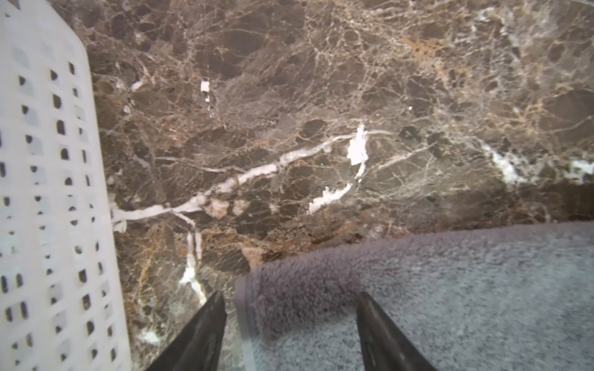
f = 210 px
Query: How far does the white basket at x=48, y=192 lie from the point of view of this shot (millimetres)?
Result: 95
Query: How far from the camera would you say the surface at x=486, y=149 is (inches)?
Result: 4.7
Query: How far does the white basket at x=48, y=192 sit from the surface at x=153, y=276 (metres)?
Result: 0.065
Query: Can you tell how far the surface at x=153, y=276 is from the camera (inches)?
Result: 5.0
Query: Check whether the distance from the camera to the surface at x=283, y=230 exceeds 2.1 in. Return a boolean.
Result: true
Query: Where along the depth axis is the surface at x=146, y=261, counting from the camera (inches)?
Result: 5.0
